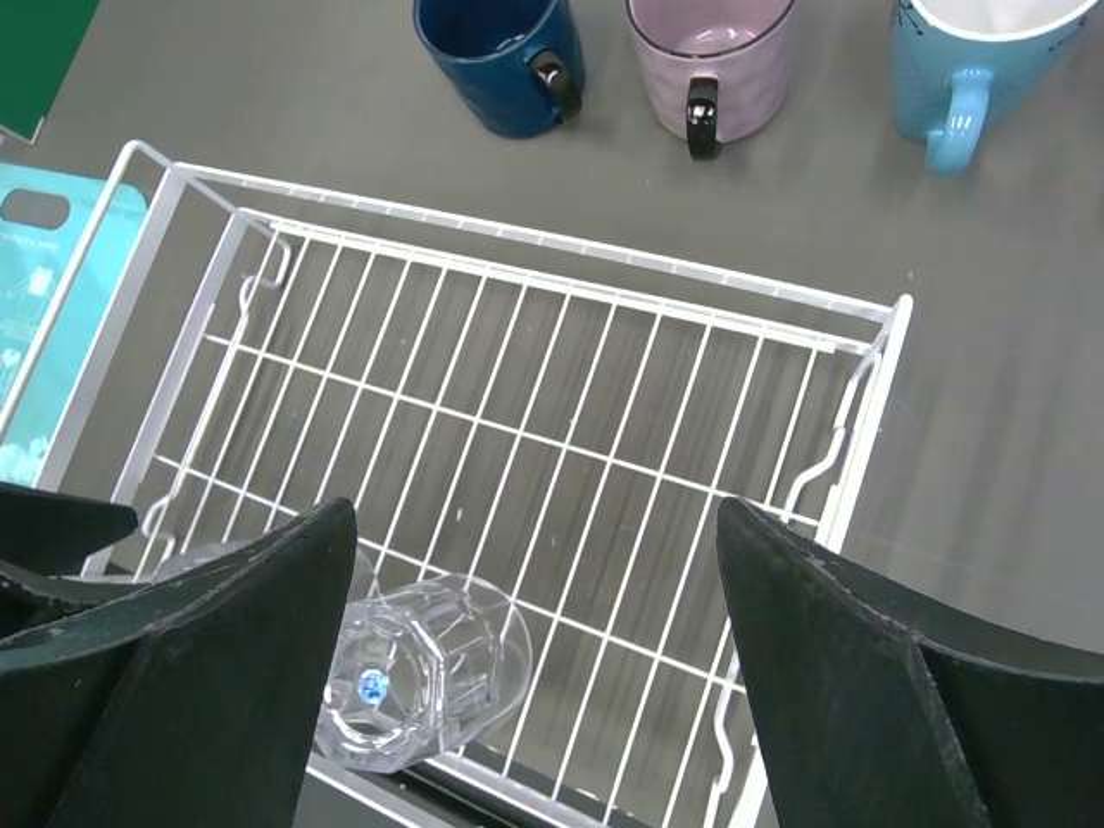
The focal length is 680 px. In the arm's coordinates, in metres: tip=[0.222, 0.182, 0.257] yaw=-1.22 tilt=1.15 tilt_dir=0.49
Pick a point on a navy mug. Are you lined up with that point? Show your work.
Navy mug: pixel (508, 52)
Going straight down, the gripper lands at: (661, 563)
Offset right in the image ≈ -0.064 m
Offset up in the image ≈ 0.271 m
Image right, in the arm's axes = (cos(yaw), sin(yaw)) = (cos(-1.22), sin(-1.22)) = (0.344, -0.939)
Image up, in the arm's axes = (-sin(yaw), cos(yaw)) = (0.939, 0.344)
Move = offset right × image right + offset up × image up = -0.064 × (0.344, -0.939) + 0.271 × (0.939, 0.344) = (0.232, 0.153) m
Target = tip + move = (0.222, 0.182) + (0.232, 0.153) = (0.454, 0.335) m
Distance to move = √(0.232² + 0.153²) = 0.278 m
Lined up (within 0.02 m)? 0.278 ≥ 0.02, so no
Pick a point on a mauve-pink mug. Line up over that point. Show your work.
Mauve-pink mug: pixel (715, 56)
Going straight down, the gripper lands at: (661, 563)
Offset right in the image ≈ 0.046 m
Offset up in the image ≈ 0.243 m
Image right, in the arm's axes = (cos(yaw), sin(yaw)) = (cos(-1.22), sin(-1.22)) = (0.344, -0.939)
Image up, in the arm's axes = (-sin(yaw), cos(yaw)) = (0.939, 0.344)
Move = offset right × image right + offset up × image up = 0.046 × (0.344, -0.939) + 0.243 × (0.939, 0.344) = (0.244, 0.040) m
Target = tip + move = (0.222, 0.182) + (0.244, 0.040) = (0.466, 0.222) m
Distance to move = √(0.244² + 0.040²) = 0.247 m
Lined up before the move (within 0.02 m)? 0.247 ≥ 0.02, so no
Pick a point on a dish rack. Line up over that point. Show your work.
Dish rack: pixel (530, 430)
Going straight down, the gripper lands at: (661, 563)
Offset right in the image ≈ -0.076 m
Offset up in the image ≈ 0.079 m
Image right, in the arm's axes = (cos(yaw), sin(yaw)) = (cos(-1.22), sin(-1.22)) = (0.344, -0.939)
Image up, in the arm's axes = (-sin(yaw), cos(yaw)) = (0.939, 0.344)
Move = offset right × image right + offset up × image up = -0.076 × (0.344, -0.939) + 0.079 × (0.939, 0.344) = (0.048, 0.099) m
Target = tip + move = (0.222, 0.182) + (0.048, 0.099) = (0.270, 0.281) m
Distance to move = √(0.048² + 0.099²) = 0.110 m
Lined up before the move (within 0.02 m)? 0.110 ≥ 0.02, so no
